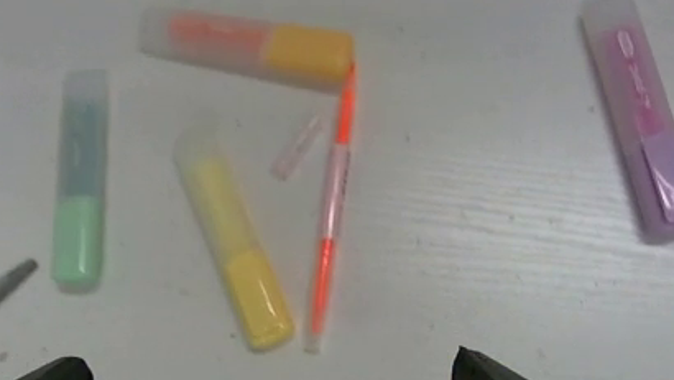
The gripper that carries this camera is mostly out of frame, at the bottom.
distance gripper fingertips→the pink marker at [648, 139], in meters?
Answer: 0.228 meters
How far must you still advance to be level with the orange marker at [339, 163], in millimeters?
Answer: 171 millimeters
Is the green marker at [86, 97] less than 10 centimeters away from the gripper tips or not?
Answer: nope
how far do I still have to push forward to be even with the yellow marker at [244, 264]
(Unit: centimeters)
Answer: 12.7 centimeters
